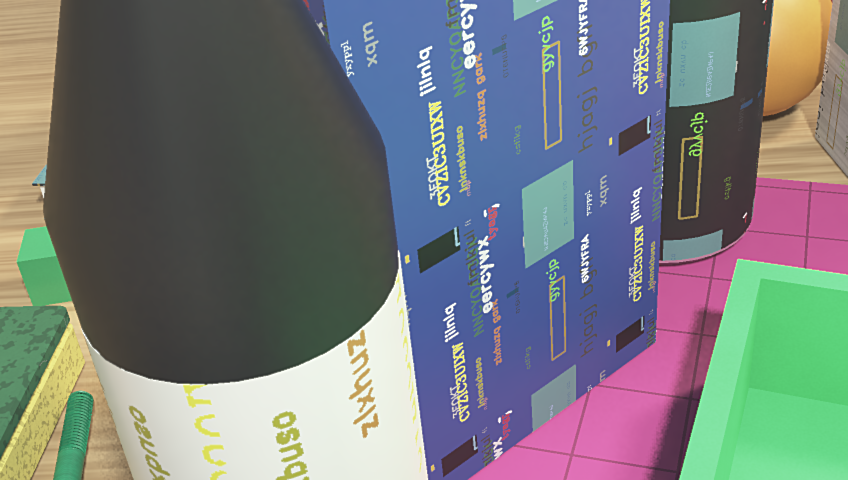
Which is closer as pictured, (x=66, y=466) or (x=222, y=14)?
(x=222, y=14)

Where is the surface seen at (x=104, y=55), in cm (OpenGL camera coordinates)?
(-4.7, 2.7, -16.5)

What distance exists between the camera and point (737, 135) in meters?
0.360

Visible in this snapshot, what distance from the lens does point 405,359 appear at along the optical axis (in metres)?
0.214

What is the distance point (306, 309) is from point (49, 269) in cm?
23.8

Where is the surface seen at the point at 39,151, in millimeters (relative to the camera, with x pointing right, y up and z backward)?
(-169, 39, -493)

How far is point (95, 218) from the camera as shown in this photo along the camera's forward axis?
174mm

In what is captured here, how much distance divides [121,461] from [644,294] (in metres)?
0.165

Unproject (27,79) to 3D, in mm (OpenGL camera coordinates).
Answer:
(-196, 79, -554)

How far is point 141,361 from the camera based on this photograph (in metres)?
0.186

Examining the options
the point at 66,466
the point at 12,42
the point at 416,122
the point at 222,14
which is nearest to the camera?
the point at 222,14

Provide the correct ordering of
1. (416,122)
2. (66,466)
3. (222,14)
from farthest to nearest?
(66,466), (416,122), (222,14)

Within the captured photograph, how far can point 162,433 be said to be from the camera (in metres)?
0.196

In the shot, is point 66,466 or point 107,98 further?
point 66,466

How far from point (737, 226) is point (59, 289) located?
238mm

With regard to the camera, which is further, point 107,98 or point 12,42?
point 12,42

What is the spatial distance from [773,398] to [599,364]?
0.051 metres

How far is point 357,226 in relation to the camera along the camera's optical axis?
0.184 metres

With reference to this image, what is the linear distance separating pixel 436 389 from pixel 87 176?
0.448ft

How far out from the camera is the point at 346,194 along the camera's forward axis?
0.181m

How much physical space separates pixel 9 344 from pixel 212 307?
0.635ft

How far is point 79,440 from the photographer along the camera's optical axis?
13.03 inches

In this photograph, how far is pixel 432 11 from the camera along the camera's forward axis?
0.235 m
